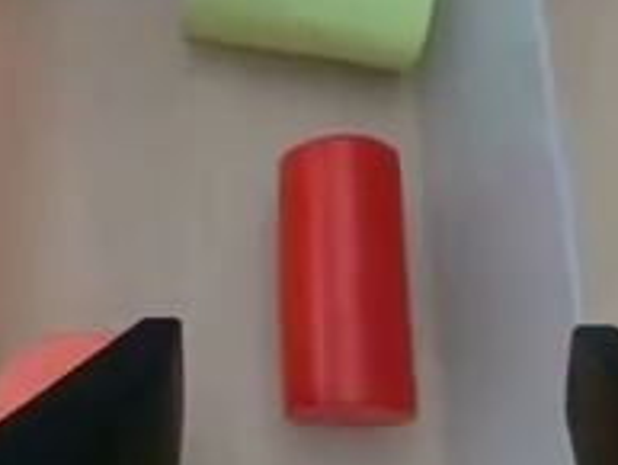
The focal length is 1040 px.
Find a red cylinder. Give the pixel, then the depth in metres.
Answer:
(344, 280), 0.229 metres

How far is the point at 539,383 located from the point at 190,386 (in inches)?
3.09

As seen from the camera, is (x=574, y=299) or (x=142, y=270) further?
(x=142, y=270)

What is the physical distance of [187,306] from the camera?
247mm

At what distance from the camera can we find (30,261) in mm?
245

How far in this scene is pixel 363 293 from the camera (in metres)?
0.229

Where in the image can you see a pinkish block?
(46, 376)

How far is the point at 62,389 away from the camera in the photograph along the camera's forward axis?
0.086 metres

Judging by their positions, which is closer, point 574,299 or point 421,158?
point 574,299

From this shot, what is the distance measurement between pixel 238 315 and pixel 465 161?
0.067m

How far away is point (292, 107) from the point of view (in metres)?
0.268

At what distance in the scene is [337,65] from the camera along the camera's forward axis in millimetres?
273

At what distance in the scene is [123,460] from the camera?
0.259 ft

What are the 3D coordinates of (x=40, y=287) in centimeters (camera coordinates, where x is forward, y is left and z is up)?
(24.3, 6.4, -1.3)

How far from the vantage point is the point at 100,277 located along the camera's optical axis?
0.246 m

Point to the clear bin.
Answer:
(152, 152)

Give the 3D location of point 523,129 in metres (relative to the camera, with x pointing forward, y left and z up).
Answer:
(0.219, -0.044, 0.022)

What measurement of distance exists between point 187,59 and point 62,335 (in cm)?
7.8

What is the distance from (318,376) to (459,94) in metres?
0.082
